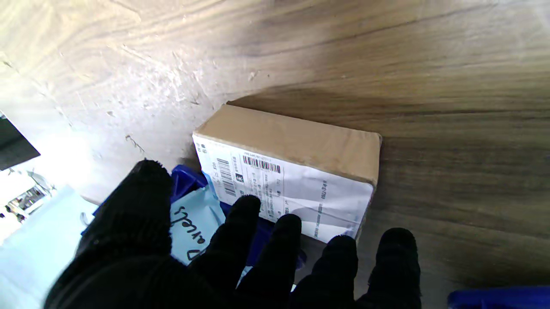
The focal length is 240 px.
Tell me the distance from the viewpoint to the spot at column 425, row 159. [millimeters]

around 153 millimeters

Compute the norm of the vector from the spot at column 367, row 164 to the spot at column 473, row 98. [millimeters]

around 63 millimeters

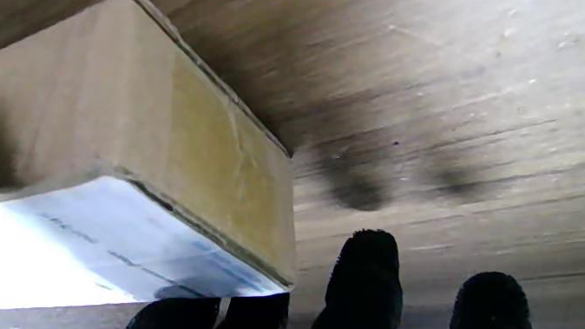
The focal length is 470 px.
Tell me the distance from the viewpoint to the spot at column 542, row 309. [millimeters]

around 224 millimeters

Compute the norm of the vector from the spot at column 542, row 309 to the spot at column 573, row 48. [millimeters]

around 142 millimeters

